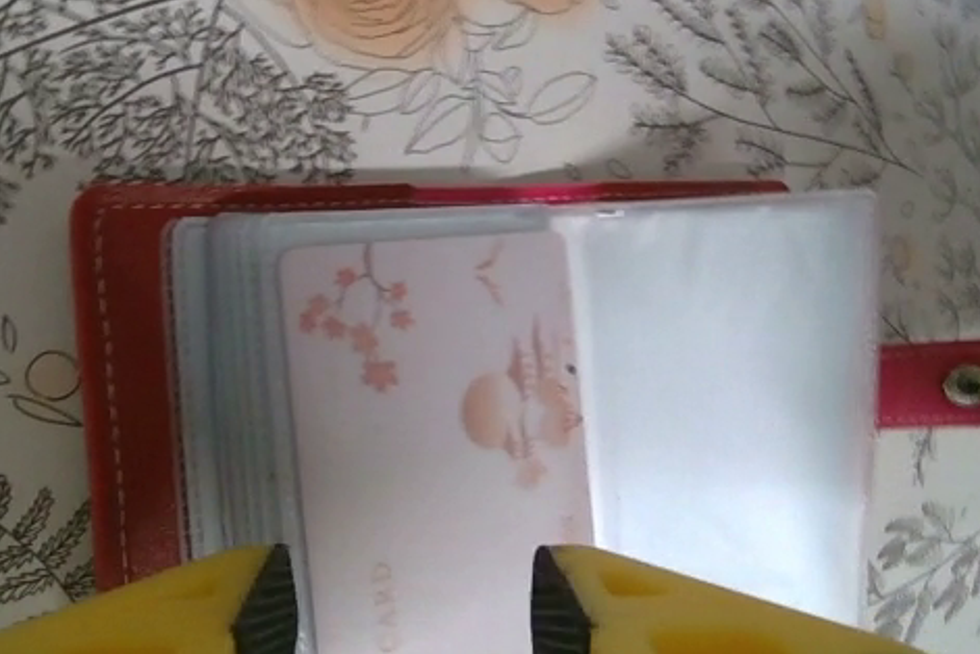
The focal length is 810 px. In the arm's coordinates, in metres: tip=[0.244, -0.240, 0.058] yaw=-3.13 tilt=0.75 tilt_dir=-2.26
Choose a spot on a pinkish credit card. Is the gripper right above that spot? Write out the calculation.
Pinkish credit card: pixel (433, 409)
Where the gripper would land: (319, 541)
Gap right in the image ≈ 0.019 m
Gap up in the image ≈ 0.019 m
Image right, in the arm's axes = (cos(yaw), sin(yaw)) = (cos(-3.13), sin(-3.13)) = (-1.000, -0.012)
Image up, in the arm's axes = (-sin(yaw), cos(yaw)) = (0.012, -1.000)
Move = gap right · image right + gap up · image up = 0.019 · (-1.000, -0.012) + 0.019 · (0.012, -1.000) = (-0.019, -0.019) m
New position = tip + move = (0.244, -0.240) + (-0.019, -0.019) = (0.225, -0.259) m
Length of the move = √((-0.019)² + (-0.019)²) = 0.027 m
Lined up (within 0.02 m)? 0.027 ≥ 0.02, so no
